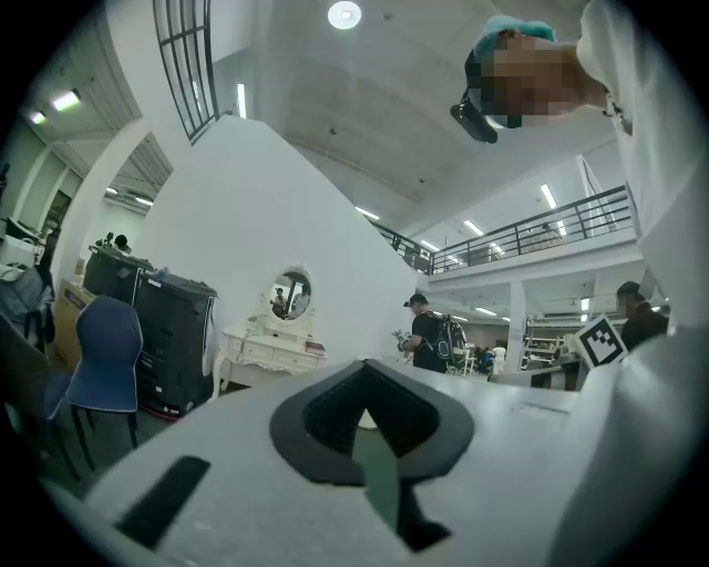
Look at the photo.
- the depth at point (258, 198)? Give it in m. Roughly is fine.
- It's roughly 1.72 m from the lens.
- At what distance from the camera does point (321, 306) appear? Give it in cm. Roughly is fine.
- Maybe 188 cm.
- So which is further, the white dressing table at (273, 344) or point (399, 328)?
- Point (399, 328) lies farther out.
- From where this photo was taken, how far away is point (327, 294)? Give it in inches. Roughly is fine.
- About 76 in from the camera.
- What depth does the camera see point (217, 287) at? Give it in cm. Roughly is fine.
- 146 cm from the camera.
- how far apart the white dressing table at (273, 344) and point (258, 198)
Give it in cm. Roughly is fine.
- Around 166 cm, point to point.
